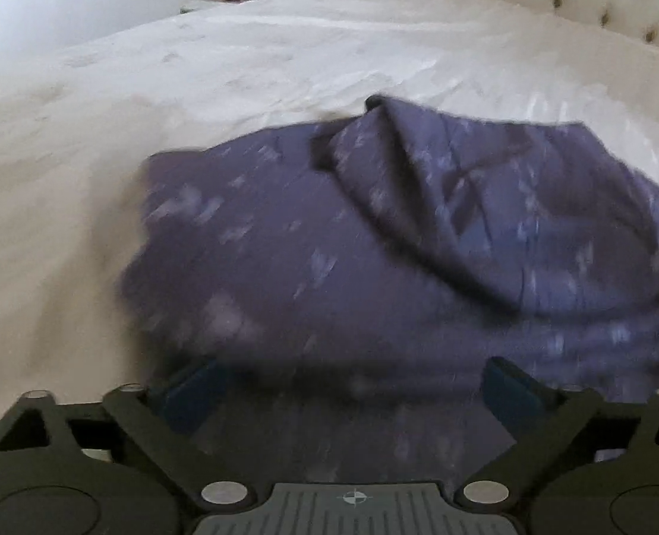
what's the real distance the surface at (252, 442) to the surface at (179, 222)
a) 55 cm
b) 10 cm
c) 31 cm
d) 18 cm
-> b
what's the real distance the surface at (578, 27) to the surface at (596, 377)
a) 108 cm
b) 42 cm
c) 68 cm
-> a
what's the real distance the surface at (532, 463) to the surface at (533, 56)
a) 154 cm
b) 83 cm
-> b
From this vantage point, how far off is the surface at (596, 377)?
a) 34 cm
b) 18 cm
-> b
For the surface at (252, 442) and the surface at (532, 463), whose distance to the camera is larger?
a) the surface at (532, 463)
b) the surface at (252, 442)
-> b
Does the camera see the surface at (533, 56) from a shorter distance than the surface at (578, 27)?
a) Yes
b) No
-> a
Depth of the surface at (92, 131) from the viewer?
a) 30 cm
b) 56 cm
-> a
